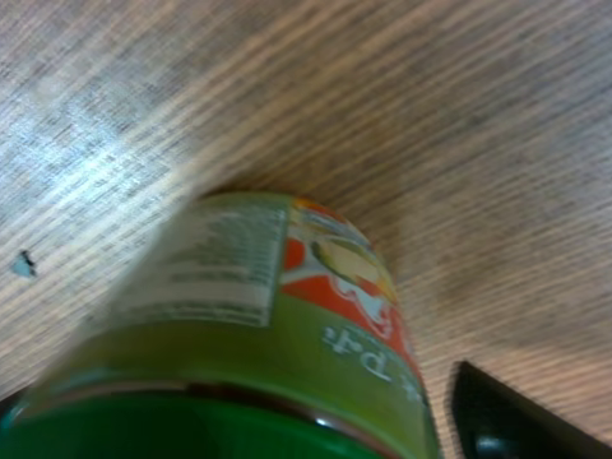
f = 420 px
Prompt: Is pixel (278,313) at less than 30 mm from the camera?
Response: No.

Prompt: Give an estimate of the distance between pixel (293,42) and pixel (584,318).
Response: Around 9.8 cm.

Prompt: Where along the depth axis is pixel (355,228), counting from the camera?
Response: Approximately 9.9 cm.

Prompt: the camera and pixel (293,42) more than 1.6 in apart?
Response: Yes.

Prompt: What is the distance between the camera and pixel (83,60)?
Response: It's 8.6 cm away.

